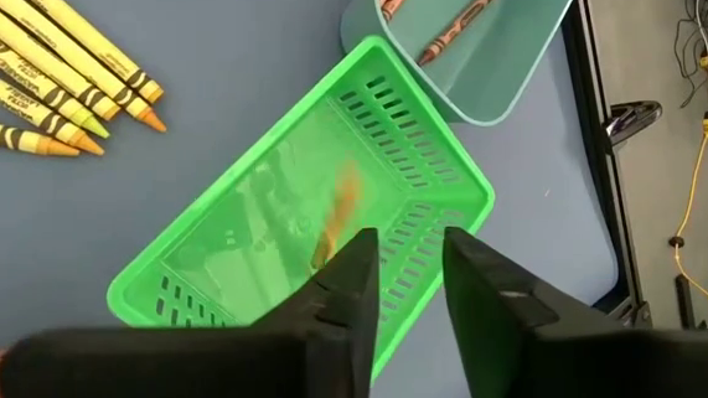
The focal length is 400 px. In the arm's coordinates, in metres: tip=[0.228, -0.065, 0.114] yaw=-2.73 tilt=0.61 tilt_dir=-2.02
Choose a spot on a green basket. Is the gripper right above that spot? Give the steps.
Green basket: pixel (303, 237)
Going straight down, the gripper lands at: (286, 223)
Gap right in the picture ≈ 0.010 m
Gap up in the picture ≈ -0.008 m
Picture right, in the arm's axes = (cos(yaw), sin(yaw)) = (cos(-2.73), sin(-2.73)) = (-0.916, -0.400)
Picture up, in the arm's axes = (-sin(yaw), cos(yaw)) = (0.400, -0.916)
Move = gap right × picture right + gap up × picture up = 0.010 × (-0.916, -0.400) + (-0.008) × (0.400, -0.916) = (-0.012, 0.003) m
Goal = tip + move = (0.228, -0.065) + (-0.012, 0.003) = (0.216, -0.062) m
Distance to move = √((-0.012)² + 0.003²) = 0.012 m
Lined up (within 0.02 m)? 0.012 < 0.02, so yes
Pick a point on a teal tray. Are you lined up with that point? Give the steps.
Teal tray: pixel (476, 37)
Going straight down, the gripper lands at: (286, 223)
Gap right in the picture ≈ 0.137 m
Gap up in the picture ≈ 0.128 m
Picture right, in the arm's axes = (cos(yaw), sin(yaw)) = (cos(-2.73), sin(-2.73)) = (-0.916, -0.400)
Picture up, in the arm's axes = (-sin(yaw), cos(yaw)) = (0.400, -0.916)
Move = gap right × picture right + gap up × picture up = 0.137 × (-0.916, -0.400) + 0.128 × (0.400, -0.916) = (-0.074, -0.172) m
Goal = tip + move = (0.228, -0.065) + (-0.074, -0.172) = (0.154, -0.237) m
Distance to move = √((-0.074)² + (-0.172)²) = 0.187 m
Lined up (within 0.02 m)? 0.187 ≥ 0.02, so no
